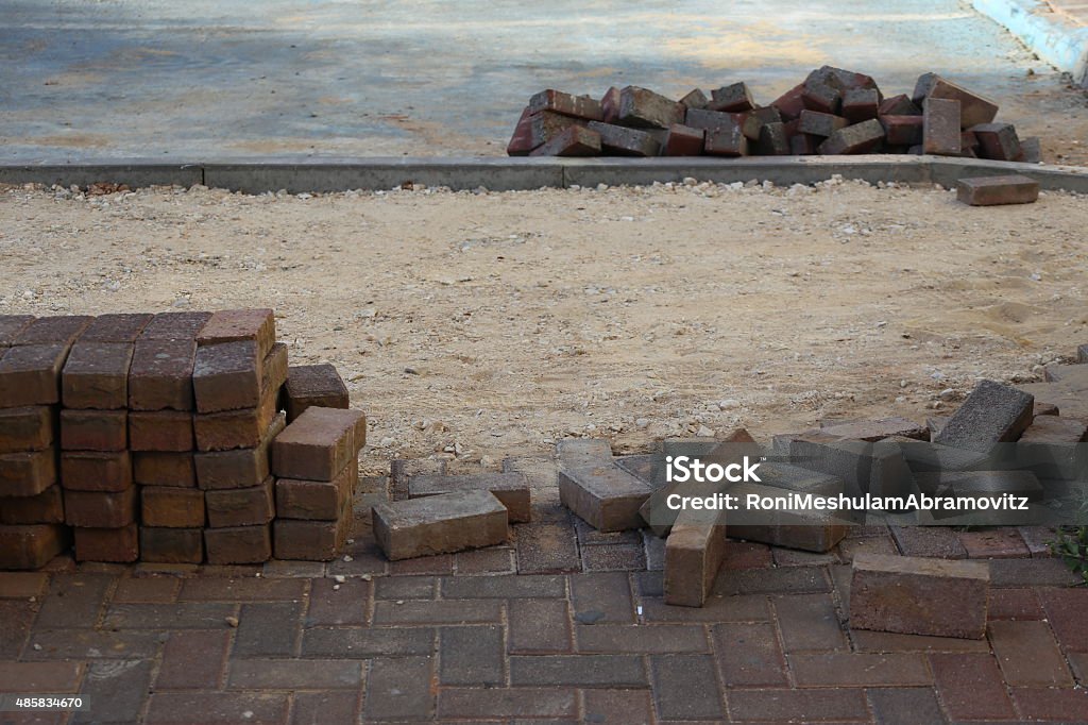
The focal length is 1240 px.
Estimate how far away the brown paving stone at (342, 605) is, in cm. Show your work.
Endpoints: (308, 602), (371, 602)
True size ≈ 20.8 cm
Apparent size = 371 - 308 = 63 px
Depth = focal length × true size / apparent size = 1240 × 20.8 / 63 = 409.4 cm
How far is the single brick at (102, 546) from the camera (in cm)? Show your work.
Endpoints: (73, 547), (139, 543)
True size ≈ 22.5 cm
Apparent size = √((139 - 73)² + (547 - 543)²) = 66 px
Depth = focal length × true size / apparent size = 1240 × 22.5 / 66 = 422.7 cm
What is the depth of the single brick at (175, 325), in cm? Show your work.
Endpoints: (140, 338), (211, 315)
True size ≈ 26.4 cm
Apparent size = √((211 - 140)² + (338 - 315)²) = 75 px
Depth = focal length × true size / apparent size = 1240 × 26.4 / 75 = 436.5 cm
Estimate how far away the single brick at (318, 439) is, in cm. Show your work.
Endpoints: (272, 442), (365, 442)
True size ≈ 32.0 cm
Apparent size = 365 - 272 = 93 px
Depth = focal length × true size / apparent size = 1240 × 32.0 / 93 = 426.7 cm
